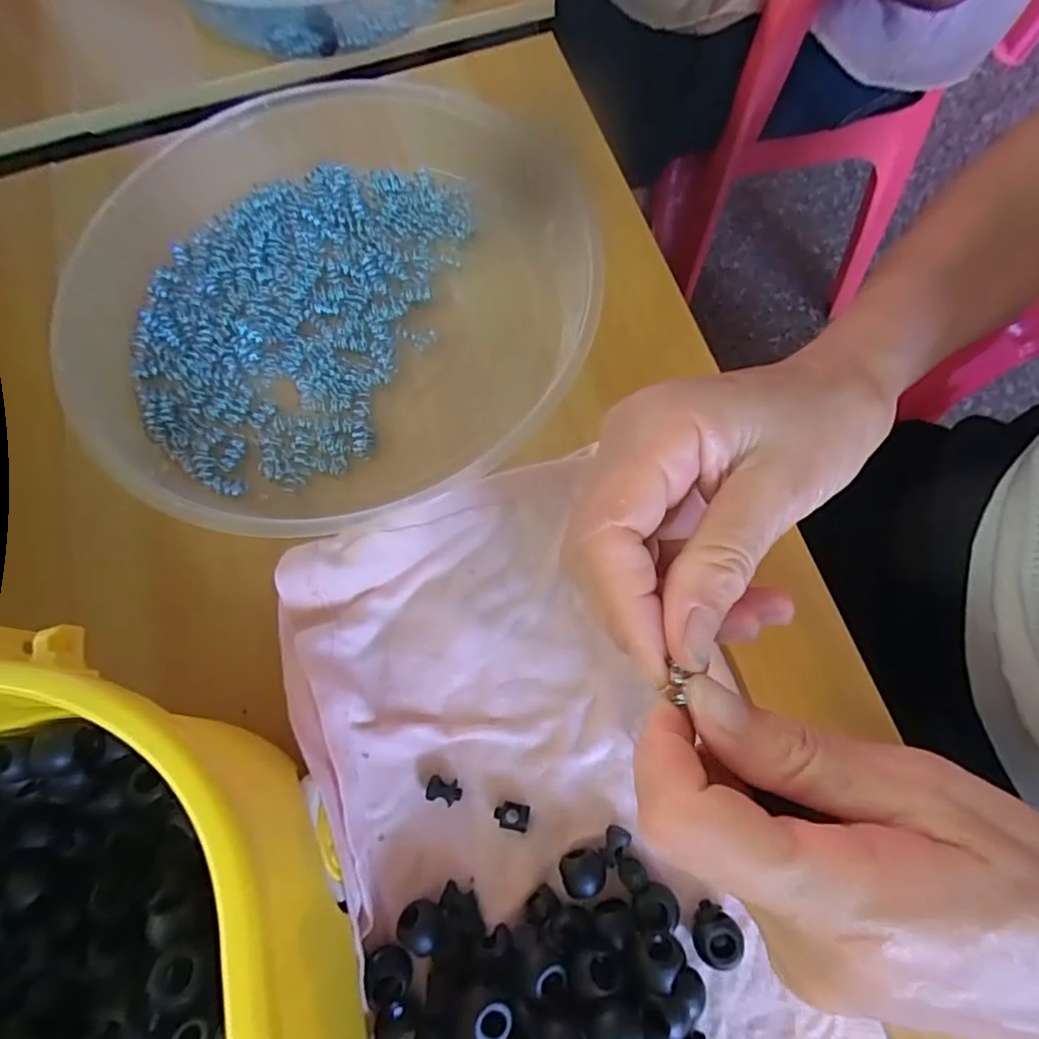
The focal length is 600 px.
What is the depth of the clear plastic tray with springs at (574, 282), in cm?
28.4
